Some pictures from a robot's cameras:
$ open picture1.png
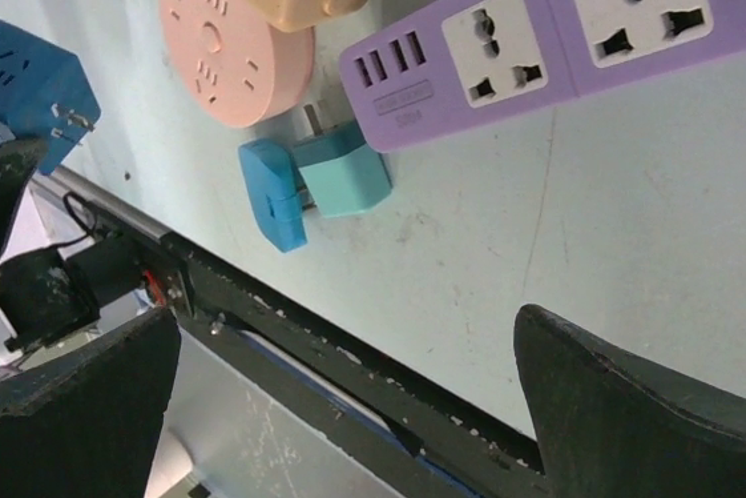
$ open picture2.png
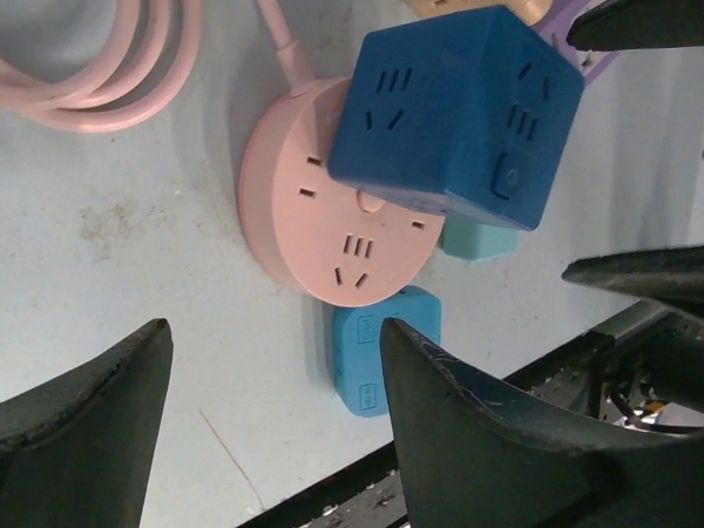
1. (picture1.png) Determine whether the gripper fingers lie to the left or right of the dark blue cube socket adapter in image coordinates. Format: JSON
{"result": "right"}
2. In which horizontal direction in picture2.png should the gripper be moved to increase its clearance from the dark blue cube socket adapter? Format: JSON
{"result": "left"}
